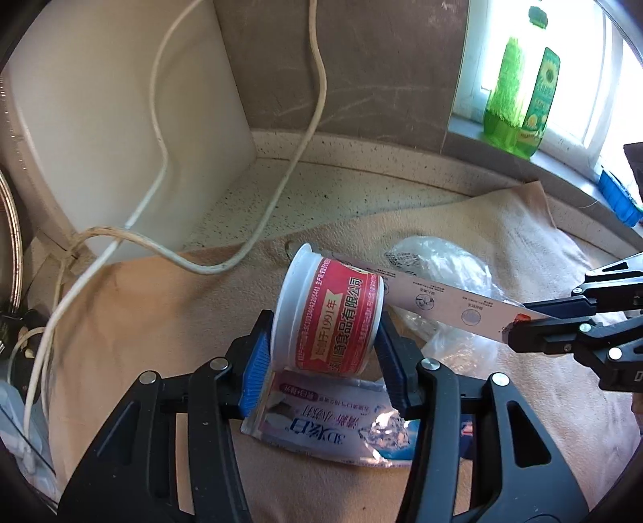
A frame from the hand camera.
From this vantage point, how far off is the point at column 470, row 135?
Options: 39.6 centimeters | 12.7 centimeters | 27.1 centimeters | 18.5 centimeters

27.1 centimeters

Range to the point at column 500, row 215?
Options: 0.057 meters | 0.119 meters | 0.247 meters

0.247 meters

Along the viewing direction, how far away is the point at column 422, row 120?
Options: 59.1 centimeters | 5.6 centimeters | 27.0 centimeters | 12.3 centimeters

27.0 centimeters

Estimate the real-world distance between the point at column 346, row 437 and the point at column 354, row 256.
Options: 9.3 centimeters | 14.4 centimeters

14.4 centimeters

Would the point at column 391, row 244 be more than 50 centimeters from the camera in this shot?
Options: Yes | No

No

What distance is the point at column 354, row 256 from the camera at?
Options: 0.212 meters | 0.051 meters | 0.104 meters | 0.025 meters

0.212 meters

